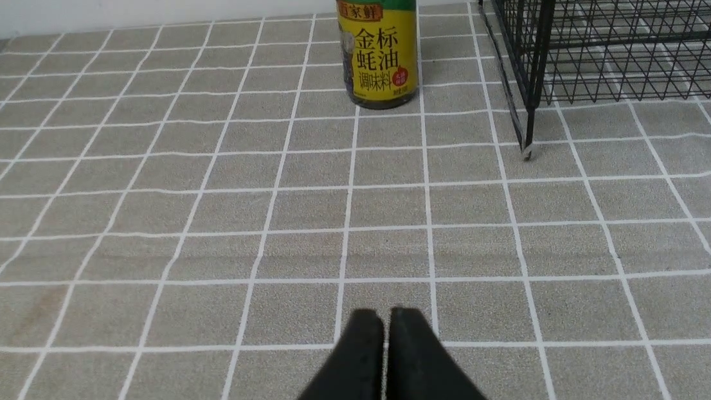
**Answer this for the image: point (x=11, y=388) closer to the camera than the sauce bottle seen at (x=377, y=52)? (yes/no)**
Yes.

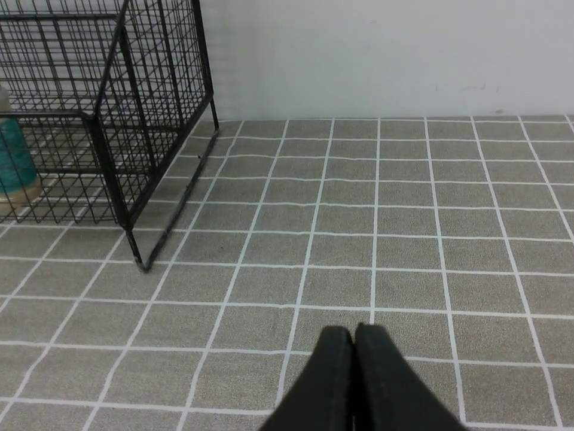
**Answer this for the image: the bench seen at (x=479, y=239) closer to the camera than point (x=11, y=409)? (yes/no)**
No.

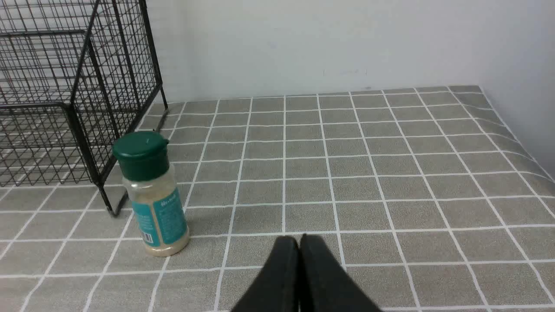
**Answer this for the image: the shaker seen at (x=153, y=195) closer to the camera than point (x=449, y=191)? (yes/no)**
Yes.

